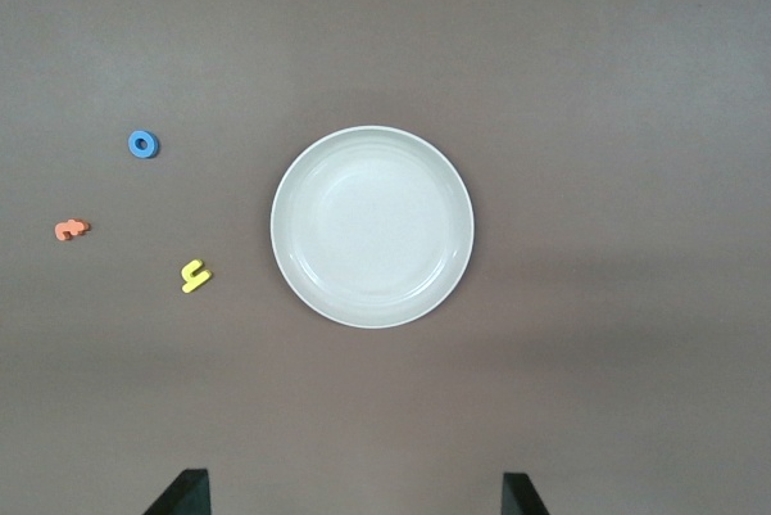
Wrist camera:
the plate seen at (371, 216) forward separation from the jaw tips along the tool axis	0.35 m
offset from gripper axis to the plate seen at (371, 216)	0.01 m to the left; 0.11 m up
